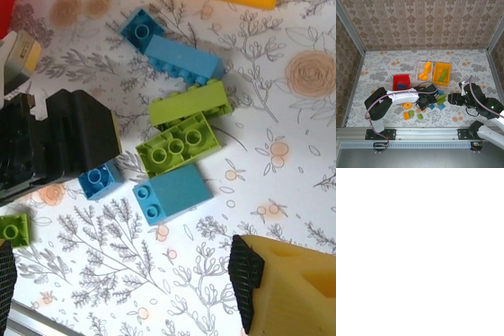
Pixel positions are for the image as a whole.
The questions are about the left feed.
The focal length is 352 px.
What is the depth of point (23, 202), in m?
0.364
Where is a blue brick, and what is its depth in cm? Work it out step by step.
Pixel: (171, 194)
Edge pixels: (164, 174), (181, 212)
Span in pixels = √((181 − 164)² + (212 − 174)²) = 42 px
Actual span ≈ 3.2 cm
Distance from the camera = focal length × actual span / span in pixels = 352 × 3.2 / 42 = 26.8 cm
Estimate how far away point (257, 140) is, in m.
0.282
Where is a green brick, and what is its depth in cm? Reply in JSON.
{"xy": [178, 142], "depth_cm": 29.2}
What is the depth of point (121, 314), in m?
0.297
